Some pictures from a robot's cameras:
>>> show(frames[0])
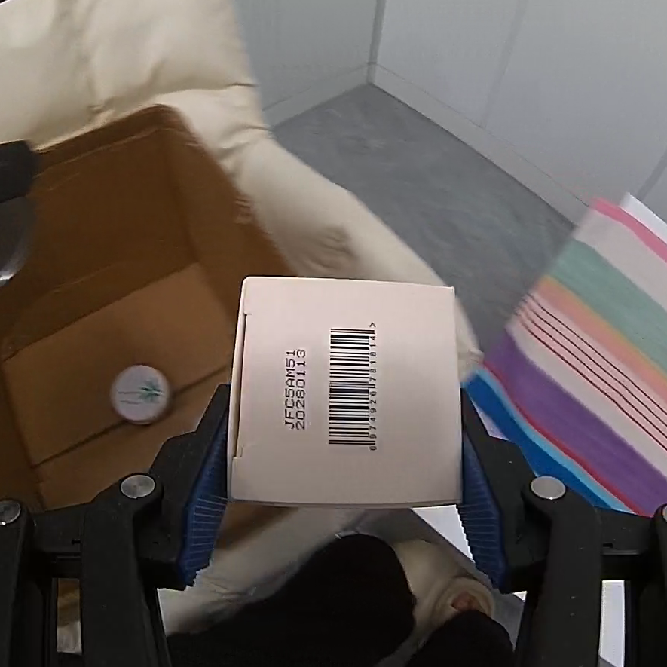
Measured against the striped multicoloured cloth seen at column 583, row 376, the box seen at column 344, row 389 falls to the left in the image.
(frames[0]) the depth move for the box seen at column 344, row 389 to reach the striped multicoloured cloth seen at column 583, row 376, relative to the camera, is farther
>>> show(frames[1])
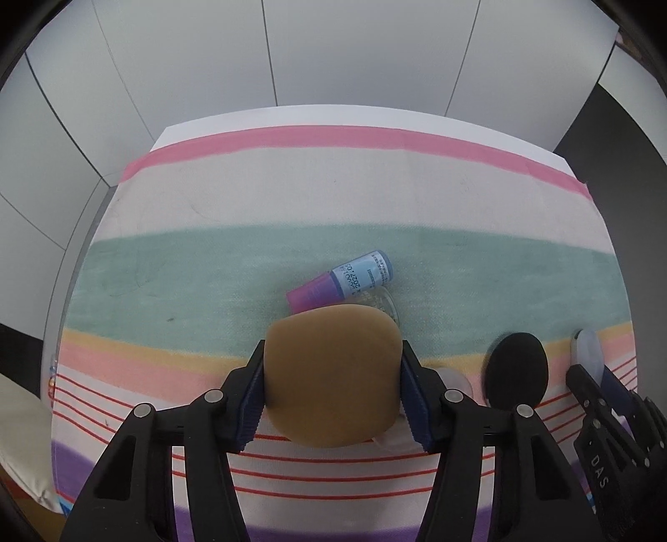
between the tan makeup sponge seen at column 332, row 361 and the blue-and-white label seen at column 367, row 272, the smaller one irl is the blue-and-white label.
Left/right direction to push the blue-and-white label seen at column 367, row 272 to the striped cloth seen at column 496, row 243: right.
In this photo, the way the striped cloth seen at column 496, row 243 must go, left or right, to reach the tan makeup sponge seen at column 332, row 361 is left.
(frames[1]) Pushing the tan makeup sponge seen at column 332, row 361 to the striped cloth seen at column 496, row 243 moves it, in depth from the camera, farther
